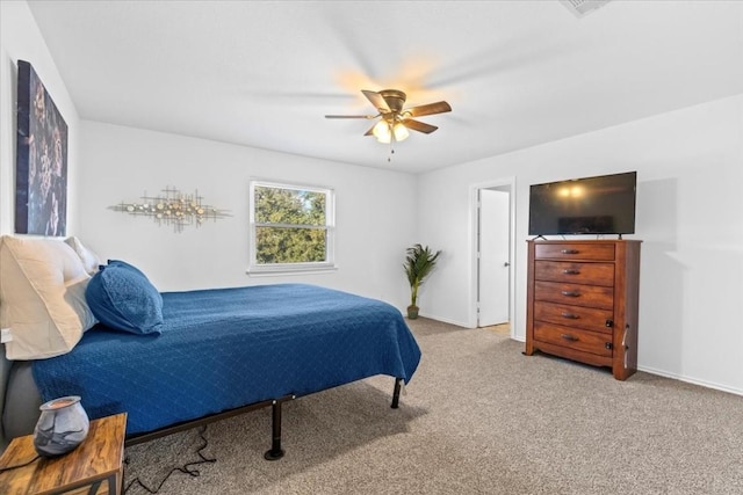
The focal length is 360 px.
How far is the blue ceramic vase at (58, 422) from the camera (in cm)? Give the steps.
Endpoints: (61, 397), (61, 455)
True size ~ 18.6 cm
Size in the image = 455 - 397 = 58 px
Distance from the camera = focal length * true size / size in the image = 360 * 18.6 / 58 = 115.4 cm
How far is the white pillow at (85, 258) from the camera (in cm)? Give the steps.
Endpoints: (70, 236), (97, 272)
True size ~ 28.6 cm
Size in the image = sqrt((97 - 70)**2 + (272 - 236)**2) = 45 px
Distance from the camera = focal length * true size / size in the image = 360 * 28.6 / 45 = 228.8 cm
